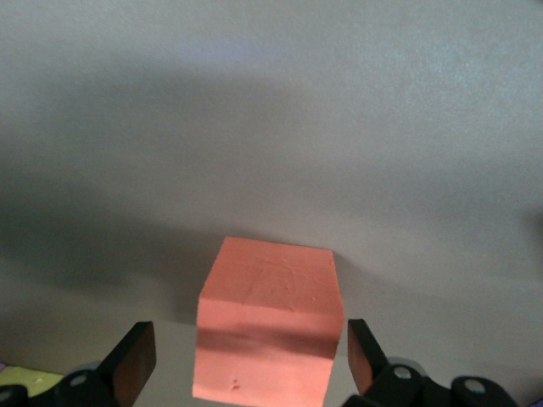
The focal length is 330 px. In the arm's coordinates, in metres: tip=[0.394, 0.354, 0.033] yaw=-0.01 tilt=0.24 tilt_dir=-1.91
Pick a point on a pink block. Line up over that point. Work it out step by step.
Pink block: at (270, 307)
Going straight down, the gripper lands at: (251, 324)
Gap right in the picture ≈ 0.011 m
Gap up in the picture ≈ 0.024 m
Picture right, in the arm's axes = (cos(yaw), sin(yaw)) = (cos(-0.01), sin(-0.01)) = (1.000, -0.010)
Picture up, in the arm's axes = (-sin(yaw), cos(yaw)) = (0.010, 1.000)
Move = gap right × picture right + gap up × picture up = 0.011 × (1.000, -0.010) + 0.024 × (0.010, 1.000) = (0.011, 0.024) m
Goal = tip + move = (0.394, 0.354) + (0.011, 0.024) = (0.405, 0.378) m
Distance to move = √(0.011² + 0.024²) = 0.026 m
Already lined up (within 0.02 m)? 0.026 ≥ 0.02, so no
